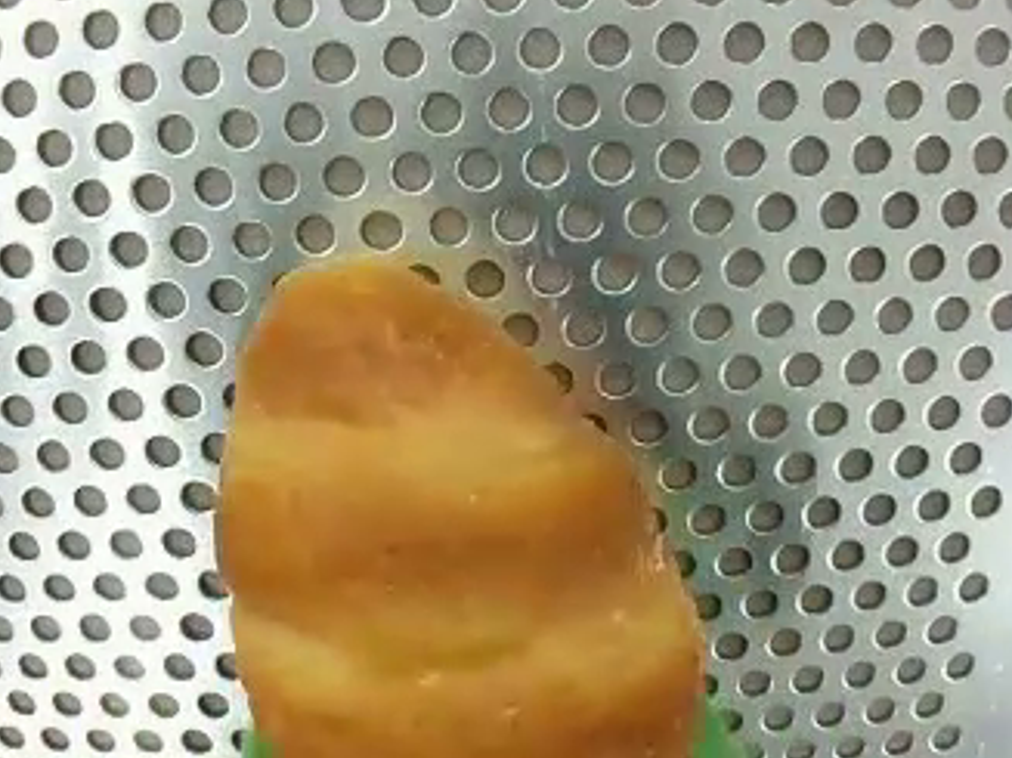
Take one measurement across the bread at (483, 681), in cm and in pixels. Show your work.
Physical span ≈ 4.5 cm
Endpoints: (266, 729), (698, 634)
Span in pixels = √((698 - 266)² + (729 - 634)²) = 442 px
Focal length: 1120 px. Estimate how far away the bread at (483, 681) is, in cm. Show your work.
Depth = focal length · physical span / span in pixels = 1120 · 4.5 / 442 = 11.4 cm
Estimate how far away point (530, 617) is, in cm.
10.5
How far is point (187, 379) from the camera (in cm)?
14.3
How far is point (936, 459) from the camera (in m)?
0.146
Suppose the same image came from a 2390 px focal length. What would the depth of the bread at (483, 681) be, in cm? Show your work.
Depth = focal length · physical span / span in pixels = 2390 · 4.5 / 442 = 24.3 cm
